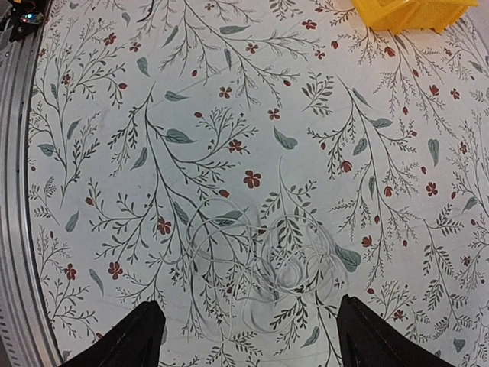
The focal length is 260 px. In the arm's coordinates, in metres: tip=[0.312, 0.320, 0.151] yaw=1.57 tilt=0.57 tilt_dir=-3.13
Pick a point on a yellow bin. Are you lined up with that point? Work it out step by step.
Yellow bin: pixel (394, 15)
Where the gripper would land: (249, 258)
Offset right in the picture ≈ 0.171 m
Offset up in the picture ≈ 0.251 m
Picture right, in the arm's axes = (cos(yaw), sin(yaw)) = (cos(1.57), sin(1.57)) = (0.001, 1.000)
Picture up, in the arm's axes = (-sin(yaw), cos(yaw)) = (-1.000, 0.001)
Move = offset right × picture right + offset up × picture up = 0.171 × (0.001, 1.000) + 0.251 × (-1.000, 0.001) = (-0.251, 0.171) m
New position = tip + move = (0.312, 0.320) + (-0.251, 0.171) = (0.061, 0.491) m
Length of the move = √((-0.251)² + 0.171²) = 0.304 m
Lined up (within 0.02 m)? 0.304 ≥ 0.02, so no
